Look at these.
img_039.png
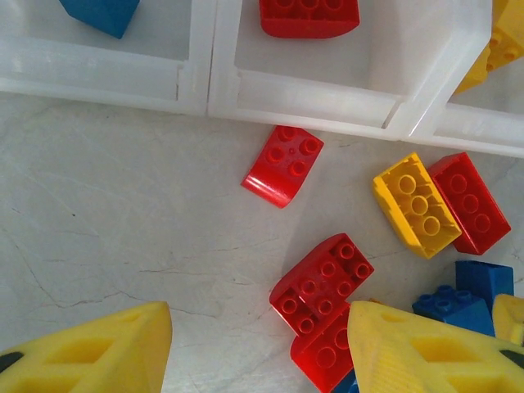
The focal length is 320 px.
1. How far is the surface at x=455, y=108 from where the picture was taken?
~18.9 cm
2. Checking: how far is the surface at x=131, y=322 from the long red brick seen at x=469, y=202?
~22.5 cm
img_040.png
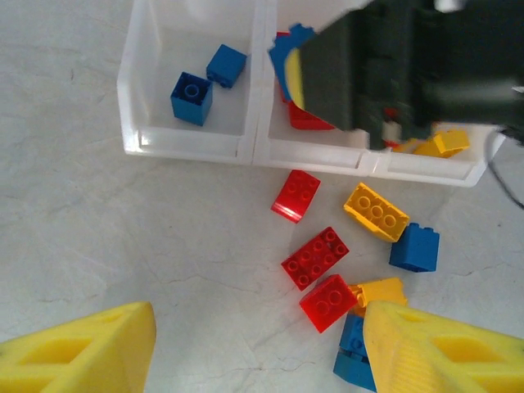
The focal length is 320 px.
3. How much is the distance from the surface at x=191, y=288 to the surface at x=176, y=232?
~5.6 cm
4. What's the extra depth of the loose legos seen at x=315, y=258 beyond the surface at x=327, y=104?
~13.2 cm
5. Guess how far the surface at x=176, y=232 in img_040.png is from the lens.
~31.5 cm
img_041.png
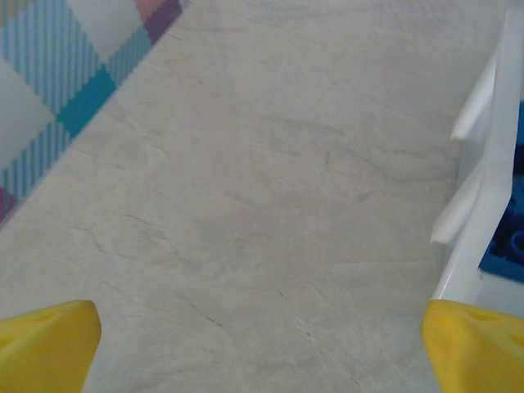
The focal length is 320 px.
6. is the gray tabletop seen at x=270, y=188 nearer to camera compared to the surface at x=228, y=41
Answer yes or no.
Yes
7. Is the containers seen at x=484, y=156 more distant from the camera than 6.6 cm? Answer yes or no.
Yes
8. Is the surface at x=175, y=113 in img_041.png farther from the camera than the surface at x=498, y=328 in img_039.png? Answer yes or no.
Yes
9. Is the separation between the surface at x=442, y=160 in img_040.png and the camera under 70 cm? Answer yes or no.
Yes
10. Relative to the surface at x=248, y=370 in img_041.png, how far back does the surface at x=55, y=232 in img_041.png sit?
~6.4 cm
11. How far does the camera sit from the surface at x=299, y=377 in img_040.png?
~29.5 cm
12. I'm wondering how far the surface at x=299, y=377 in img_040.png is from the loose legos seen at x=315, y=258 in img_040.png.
~11.0 cm
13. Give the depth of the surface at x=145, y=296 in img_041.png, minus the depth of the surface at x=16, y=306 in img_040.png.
-7.3 cm
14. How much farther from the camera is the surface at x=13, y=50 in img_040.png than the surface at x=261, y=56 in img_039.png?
12.9 cm
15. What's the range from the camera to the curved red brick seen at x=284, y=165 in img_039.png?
~19.5 cm
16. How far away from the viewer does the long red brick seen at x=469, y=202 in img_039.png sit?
~21.7 cm
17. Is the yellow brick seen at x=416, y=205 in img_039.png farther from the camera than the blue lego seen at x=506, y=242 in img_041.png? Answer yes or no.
Yes
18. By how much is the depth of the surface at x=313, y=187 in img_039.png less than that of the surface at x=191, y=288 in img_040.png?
8.4 cm
